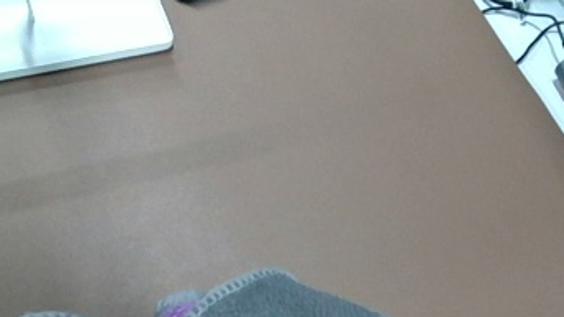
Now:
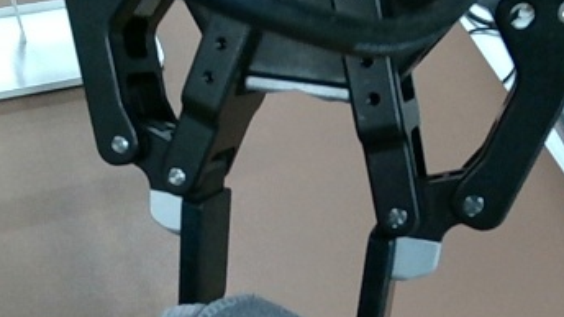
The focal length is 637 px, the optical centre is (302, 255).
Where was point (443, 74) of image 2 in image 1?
[453, 52]
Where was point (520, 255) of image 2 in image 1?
[533, 238]
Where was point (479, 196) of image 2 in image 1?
moved
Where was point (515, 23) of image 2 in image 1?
moved
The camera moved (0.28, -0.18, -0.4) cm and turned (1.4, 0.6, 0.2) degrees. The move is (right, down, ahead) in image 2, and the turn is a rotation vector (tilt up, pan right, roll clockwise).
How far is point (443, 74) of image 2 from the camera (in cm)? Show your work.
Match in image 1: (453, 52)
Lens distortion: small
With the camera's turn undone = (453, 52) rotated by (-1.4, -0.6, -0.2) degrees = (444, 69)
Shift in y = 69 - 74 = -5 px, too small to triangulate
Estimated depth ≈ 64.2 cm
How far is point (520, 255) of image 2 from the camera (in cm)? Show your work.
Match in image 1: (533, 238)
Lens distortion: small
With the camera's turn undone = (533, 238) rotated by (-1.4, -0.6, -0.2) degrees = (525, 253)
Shift in x = 525 - 520 = 5 px, too small to triangulate
Estimated depth ≈ 54.7 cm
